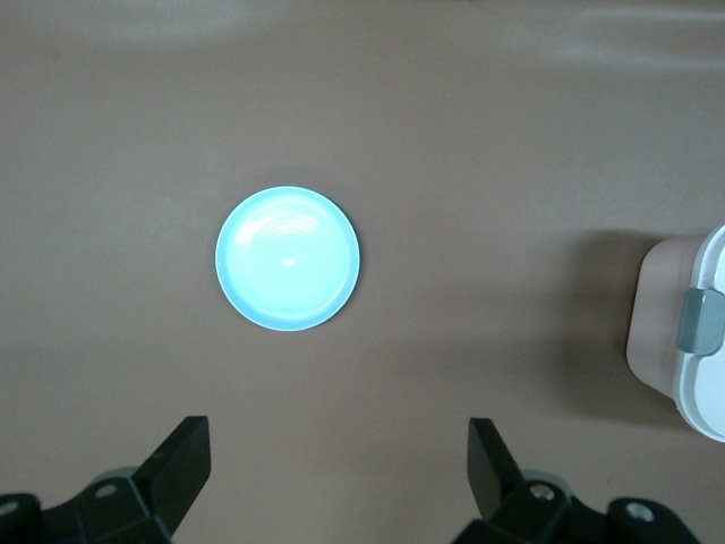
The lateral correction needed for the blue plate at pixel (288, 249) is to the left.
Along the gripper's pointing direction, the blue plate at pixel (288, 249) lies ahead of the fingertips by 42 centimeters.
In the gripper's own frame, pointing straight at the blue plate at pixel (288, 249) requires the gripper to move up.
